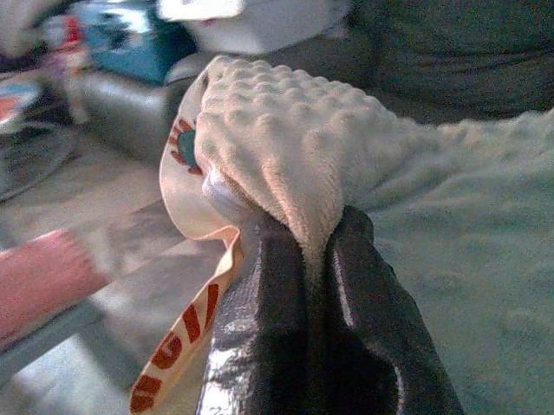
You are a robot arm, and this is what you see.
(1) Depth reading at the spot at pixel 211,132 in millimeters?
Solution: 111 mm.
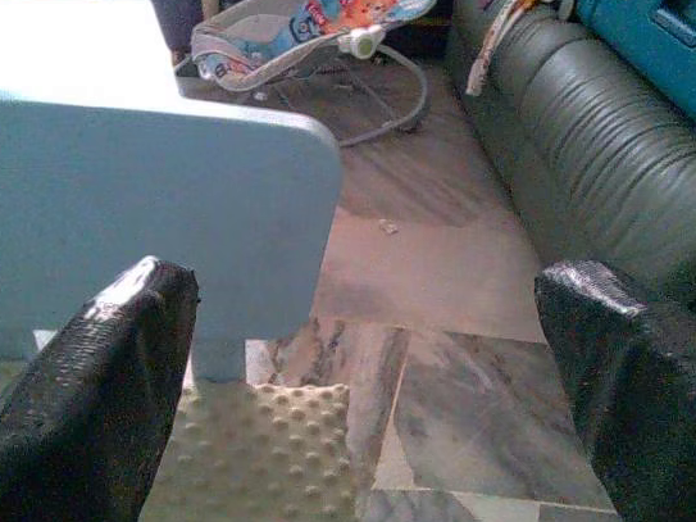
(2) Depth reading at the spot at pixel 5,146 in millimeters?
Solution: 308 mm.
